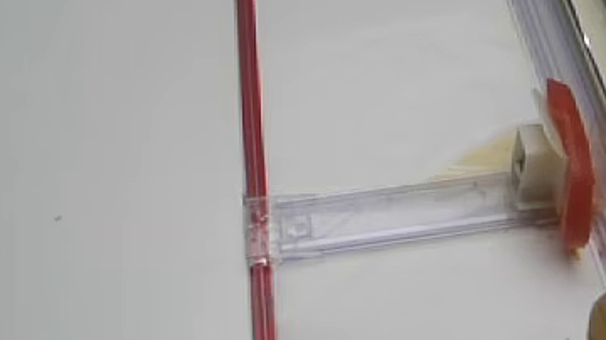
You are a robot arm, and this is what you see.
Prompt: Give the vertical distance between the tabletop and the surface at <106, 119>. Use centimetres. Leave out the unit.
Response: 0.0

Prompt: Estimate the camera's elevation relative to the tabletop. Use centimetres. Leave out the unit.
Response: 32.8

